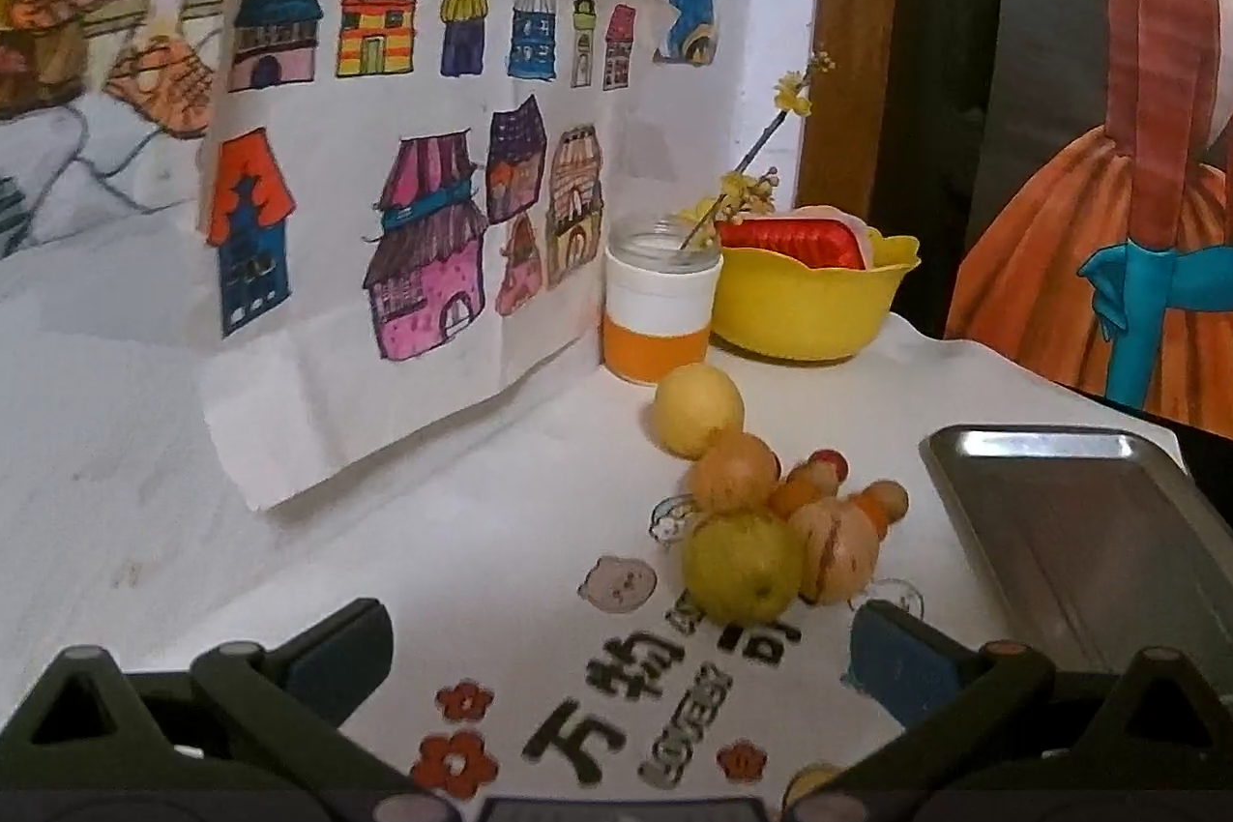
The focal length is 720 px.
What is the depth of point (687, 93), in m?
0.55
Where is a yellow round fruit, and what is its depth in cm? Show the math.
Location: (698, 400)
Opposite edges: (656, 433), (733, 382)
Size in the image = √((733 − 656)² + (433 − 382)²) = 92 px
Real size ≈ 5.5 cm
Distance from the camera = focal length × real size / size in the image = 720 × 5.5 / 92 = 43.0 cm
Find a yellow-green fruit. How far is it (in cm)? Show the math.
Location: (741, 562)
Opposite edges: (682, 567), (801, 567)
Size in the image = 801 − 682 = 119 px
Real size ≈ 5.0 cm
Distance from the camera = focal length × real size / size in the image = 720 × 5.0 / 119 = 30.3 cm
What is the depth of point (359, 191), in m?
0.29
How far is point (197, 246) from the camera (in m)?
0.23
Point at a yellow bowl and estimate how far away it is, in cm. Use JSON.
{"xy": [778, 308], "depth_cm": 51.9}
